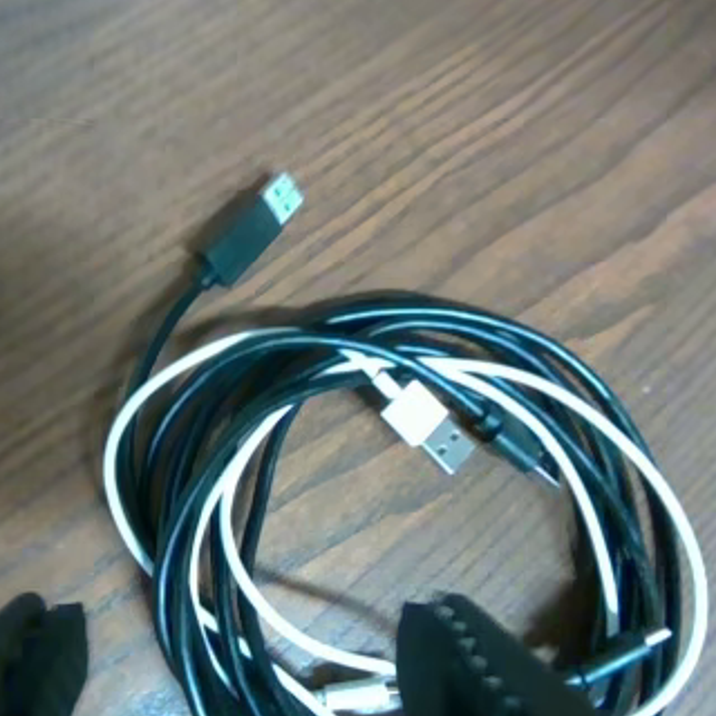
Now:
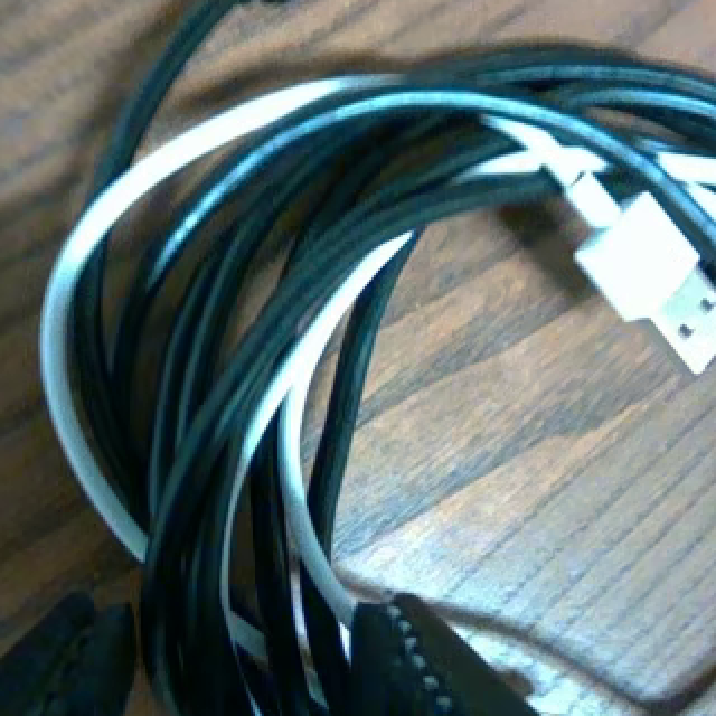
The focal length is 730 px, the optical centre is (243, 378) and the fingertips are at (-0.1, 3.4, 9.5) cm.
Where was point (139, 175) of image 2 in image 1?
[151, 384]
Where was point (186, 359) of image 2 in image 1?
[175, 475]
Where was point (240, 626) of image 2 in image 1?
[204, 614]
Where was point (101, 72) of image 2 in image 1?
[133, 328]
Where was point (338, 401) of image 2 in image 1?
[258, 497]
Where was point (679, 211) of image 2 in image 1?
[438, 387]
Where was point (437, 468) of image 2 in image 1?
[322, 534]
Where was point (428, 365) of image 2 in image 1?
[314, 475]
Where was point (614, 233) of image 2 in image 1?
[398, 401]
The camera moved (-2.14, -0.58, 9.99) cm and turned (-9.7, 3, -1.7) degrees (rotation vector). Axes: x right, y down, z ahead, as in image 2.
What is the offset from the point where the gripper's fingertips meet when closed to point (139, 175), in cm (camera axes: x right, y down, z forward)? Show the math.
Same point in image 1: (151, 384)
Lens distortion: small
Corrected for the turn = (151, 384) rotated by (9.7, -3, 1.7) degrees = (112, 256)
Shift in y = 256 - 175 = 81 px
Pixels from centre = 256 - 378 = -122 px
Depth = (focal length × move down - pixels from centre × move ahead) / shift = (730 × (-0.58) - (-122) × 9.99) / 81 = (-423.4 - (-1218.78)) / 81 = 795.38 / 81 = 9.8 cm
Right of the camera = (x - centre x) × depth / focal length = (139 - 243) × 9.8 / 730 = -1.4 cm
Down from the camera = (y - centre y) × depth / focal length = (175 - 378) × 9.8 / 730 = -2.7 cm
From the fingertips = (right, down, depth) - fingertips = (-1.4, -2.7, 9.8) - (-0.1, 3.4, 9.5) = (-1.3, -6.1, 0.3) cm
Between the fingers? no
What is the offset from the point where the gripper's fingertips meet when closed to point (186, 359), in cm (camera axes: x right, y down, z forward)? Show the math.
Same point in image 1: (175, 475)
Lens distortion: small
Corrected for the turn = (175, 475) rotated by (9.7, -3, 1.7) degrees = (136, 348)
Shift in x = 136 - 186 = -50 px
Pixels from centre = 136 - 243 = -107 px
Depth = (focal length × move right - pixels from centre × move ahead) / shift = (730 × (-2.14) - (-107) × 9.99) / (-50) = (-1562.2 - (-1068.93)) / (-50) = -493.27 / (-50) = 9.9 cm
Right of the camera = (x - centre x) × depth / focal length = (186 - 243) × 9.9 / 730 = -0.8 cm
Down from the camera = (y - centre y) × depth / focal length = (359 - 378) × 9.9 / 730 = -0.3 cm
From the fingertips = (right, down, depth) - fingertips = (-0.8, -0.3, 9.9) - (-0.1, 3.4, 9.5) = (-0.7, -3.7, 0.4) cm
Between the fingers? no
